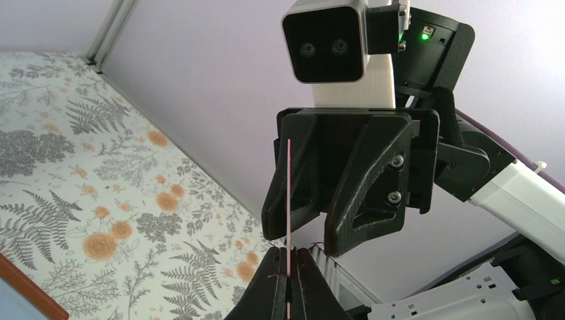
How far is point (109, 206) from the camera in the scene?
1.458 feet

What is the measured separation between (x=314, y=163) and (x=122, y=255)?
1.208 feet

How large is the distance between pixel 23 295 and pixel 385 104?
369mm

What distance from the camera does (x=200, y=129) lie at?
0.721 meters

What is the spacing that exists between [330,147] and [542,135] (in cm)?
63.0

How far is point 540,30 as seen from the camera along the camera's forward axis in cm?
51.8

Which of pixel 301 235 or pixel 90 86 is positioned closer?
pixel 90 86

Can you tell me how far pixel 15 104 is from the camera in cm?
45.3

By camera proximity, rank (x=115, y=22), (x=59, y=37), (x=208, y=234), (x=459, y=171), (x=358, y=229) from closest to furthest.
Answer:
(x=358, y=229)
(x=459, y=171)
(x=208, y=234)
(x=59, y=37)
(x=115, y=22)

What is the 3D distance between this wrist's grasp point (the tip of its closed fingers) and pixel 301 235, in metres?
0.690

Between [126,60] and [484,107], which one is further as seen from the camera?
[126,60]

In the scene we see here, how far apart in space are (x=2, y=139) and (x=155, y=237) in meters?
0.251

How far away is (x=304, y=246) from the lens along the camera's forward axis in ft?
2.529

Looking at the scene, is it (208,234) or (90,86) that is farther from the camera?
(90,86)

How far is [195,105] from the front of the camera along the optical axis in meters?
0.702

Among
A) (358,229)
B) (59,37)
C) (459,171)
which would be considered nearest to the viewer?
(358,229)

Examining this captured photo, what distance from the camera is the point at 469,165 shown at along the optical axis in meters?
0.223

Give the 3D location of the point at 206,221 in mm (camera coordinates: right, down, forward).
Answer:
(-150, 121, 563)

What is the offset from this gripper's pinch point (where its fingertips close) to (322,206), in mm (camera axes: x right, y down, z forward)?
(23, -4, 90)

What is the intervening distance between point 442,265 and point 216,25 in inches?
30.86

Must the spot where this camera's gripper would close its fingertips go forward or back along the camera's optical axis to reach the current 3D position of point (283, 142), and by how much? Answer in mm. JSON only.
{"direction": "forward", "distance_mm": 61}

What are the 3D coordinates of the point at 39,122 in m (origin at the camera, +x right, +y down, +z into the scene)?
(-0.394, -0.060, 0.461)

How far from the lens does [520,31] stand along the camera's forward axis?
1.722 ft

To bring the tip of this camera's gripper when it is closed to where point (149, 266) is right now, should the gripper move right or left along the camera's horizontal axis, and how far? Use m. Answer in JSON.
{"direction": "left", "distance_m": 0.199}

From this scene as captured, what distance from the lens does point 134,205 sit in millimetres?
476

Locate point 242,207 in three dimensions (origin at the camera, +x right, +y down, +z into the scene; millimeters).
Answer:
(-97, 111, 674)

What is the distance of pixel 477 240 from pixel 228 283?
58.0 cm
